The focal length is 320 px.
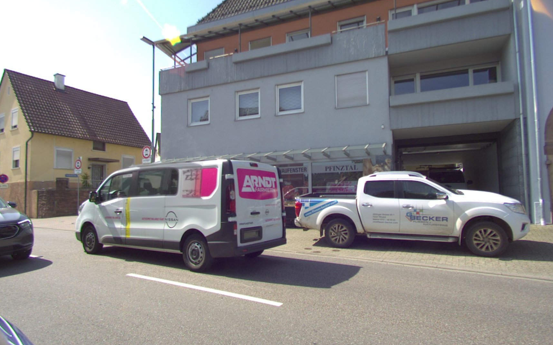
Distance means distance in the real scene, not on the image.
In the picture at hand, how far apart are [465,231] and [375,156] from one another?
4.91 metres

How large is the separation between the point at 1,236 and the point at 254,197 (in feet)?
19.2

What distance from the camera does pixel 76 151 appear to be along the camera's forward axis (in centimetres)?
2252

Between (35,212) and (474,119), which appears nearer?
(474,119)

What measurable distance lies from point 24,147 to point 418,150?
956 inches

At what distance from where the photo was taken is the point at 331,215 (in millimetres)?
6131

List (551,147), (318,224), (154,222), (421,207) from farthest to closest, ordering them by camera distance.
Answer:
(551,147) > (421,207) > (154,222) > (318,224)

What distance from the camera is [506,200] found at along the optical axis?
21.9ft

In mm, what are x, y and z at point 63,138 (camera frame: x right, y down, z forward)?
(-14966, -2285, 22305)

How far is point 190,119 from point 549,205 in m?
13.4

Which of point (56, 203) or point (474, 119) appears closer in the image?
point (474, 119)

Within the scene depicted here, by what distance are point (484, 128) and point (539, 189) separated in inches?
106

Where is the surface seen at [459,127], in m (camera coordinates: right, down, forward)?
(6.29, -1.50, 11.17)

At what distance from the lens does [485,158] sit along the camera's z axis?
50.7 feet

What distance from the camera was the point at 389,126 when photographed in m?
11.4

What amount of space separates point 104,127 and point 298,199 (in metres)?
25.7

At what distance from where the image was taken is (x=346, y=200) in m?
7.91

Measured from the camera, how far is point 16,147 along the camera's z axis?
21.8 m

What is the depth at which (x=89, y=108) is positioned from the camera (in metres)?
26.7

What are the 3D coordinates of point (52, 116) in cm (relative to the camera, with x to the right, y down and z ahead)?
(-1553, -376, 2211)

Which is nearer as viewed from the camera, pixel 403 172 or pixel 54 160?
pixel 403 172

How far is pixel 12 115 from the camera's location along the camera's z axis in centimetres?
2271

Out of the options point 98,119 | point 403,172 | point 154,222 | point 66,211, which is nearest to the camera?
point 154,222
